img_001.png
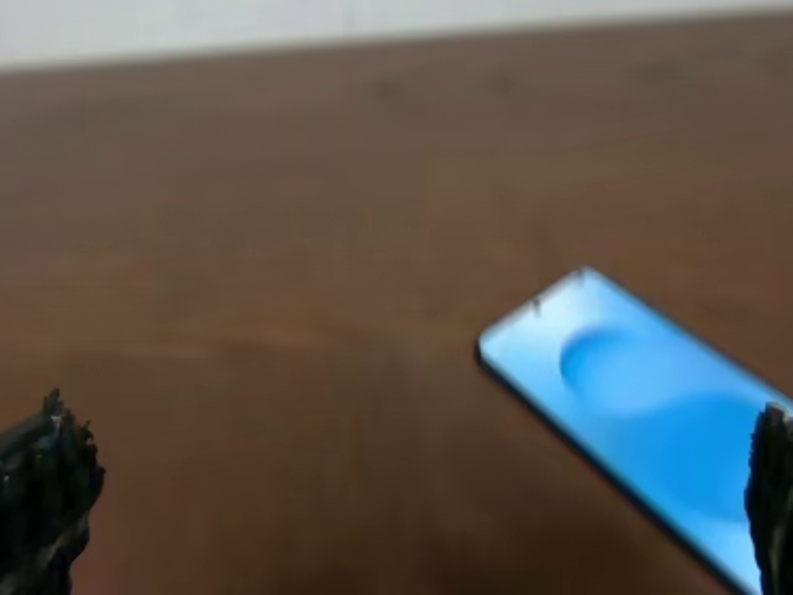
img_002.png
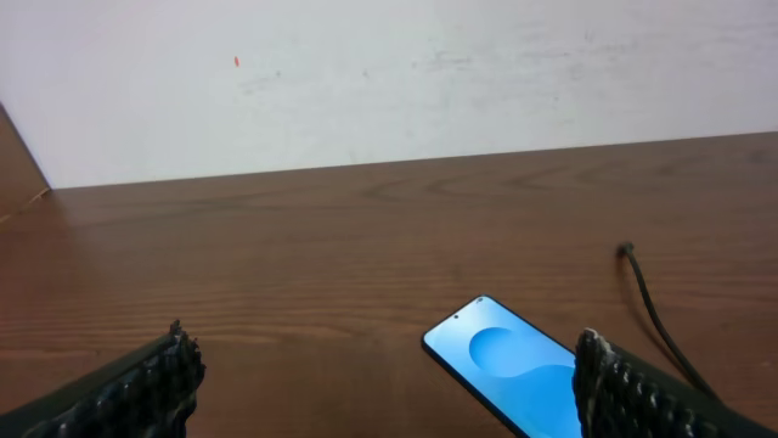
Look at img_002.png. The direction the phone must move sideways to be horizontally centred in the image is left.
